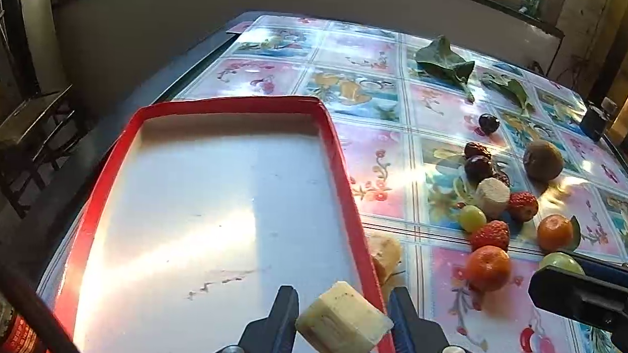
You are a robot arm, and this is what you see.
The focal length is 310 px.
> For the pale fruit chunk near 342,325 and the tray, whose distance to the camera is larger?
The tray
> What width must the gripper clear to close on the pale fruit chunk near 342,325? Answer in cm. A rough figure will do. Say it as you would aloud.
Three centimetres
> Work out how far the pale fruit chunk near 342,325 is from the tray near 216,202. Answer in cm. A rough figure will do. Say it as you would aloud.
Seventeen centimetres
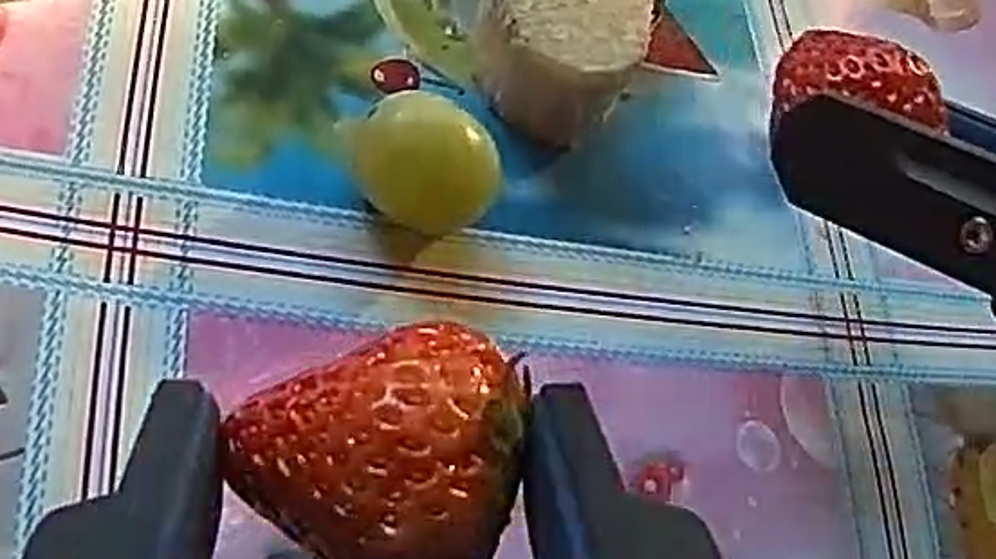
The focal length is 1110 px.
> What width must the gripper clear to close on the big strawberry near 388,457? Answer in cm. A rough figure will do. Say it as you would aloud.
Three centimetres
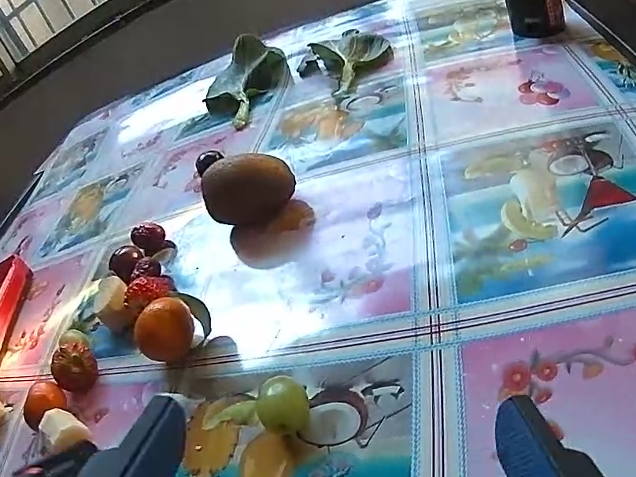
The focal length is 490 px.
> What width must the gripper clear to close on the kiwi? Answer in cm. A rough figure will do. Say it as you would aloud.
Six centimetres
